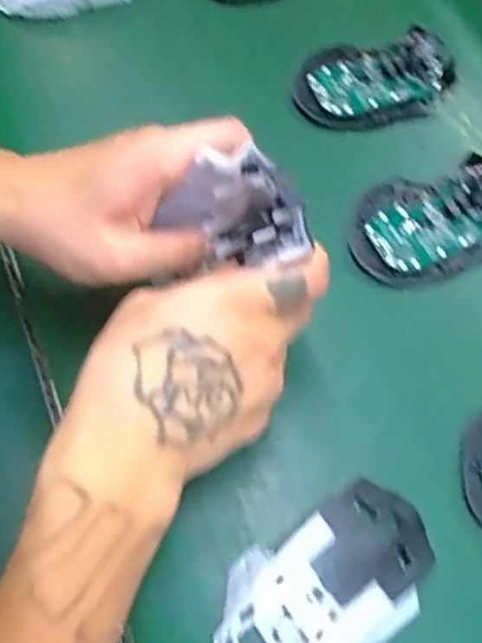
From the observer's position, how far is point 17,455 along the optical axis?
1.173 feet

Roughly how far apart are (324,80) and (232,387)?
0.272 m

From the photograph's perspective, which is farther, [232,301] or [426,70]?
[426,70]

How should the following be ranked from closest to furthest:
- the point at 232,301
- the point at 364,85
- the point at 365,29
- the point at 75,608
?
the point at 75,608, the point at 232,301, the point at 364,85, the point at 365,29

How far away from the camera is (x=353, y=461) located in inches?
14.21

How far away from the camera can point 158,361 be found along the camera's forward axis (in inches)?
10.58

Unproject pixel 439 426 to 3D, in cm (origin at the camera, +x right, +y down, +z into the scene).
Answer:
(11.1, 5.8, 37.0)

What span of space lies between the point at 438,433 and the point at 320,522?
0.095 meters

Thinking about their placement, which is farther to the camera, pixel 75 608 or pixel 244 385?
pixel 244 385

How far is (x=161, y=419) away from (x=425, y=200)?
247mm

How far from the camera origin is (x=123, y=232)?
307mm

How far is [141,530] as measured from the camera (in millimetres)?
261

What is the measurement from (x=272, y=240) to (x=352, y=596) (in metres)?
0.164

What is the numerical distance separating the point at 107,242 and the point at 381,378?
7.09 inches

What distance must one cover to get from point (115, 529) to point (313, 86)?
330 mm

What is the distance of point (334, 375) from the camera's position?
389mm

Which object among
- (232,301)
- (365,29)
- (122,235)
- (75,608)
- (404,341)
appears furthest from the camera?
(365,29)

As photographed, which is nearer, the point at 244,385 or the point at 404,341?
the point at 244,385

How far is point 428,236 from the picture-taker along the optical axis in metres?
0.413

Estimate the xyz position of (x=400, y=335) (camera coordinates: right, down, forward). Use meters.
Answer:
(0.096, 0.009, 0.395)

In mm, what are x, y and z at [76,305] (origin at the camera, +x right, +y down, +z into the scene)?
(-110, -11, 449)

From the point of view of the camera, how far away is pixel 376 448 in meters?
0.366

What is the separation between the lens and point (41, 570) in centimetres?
24.5
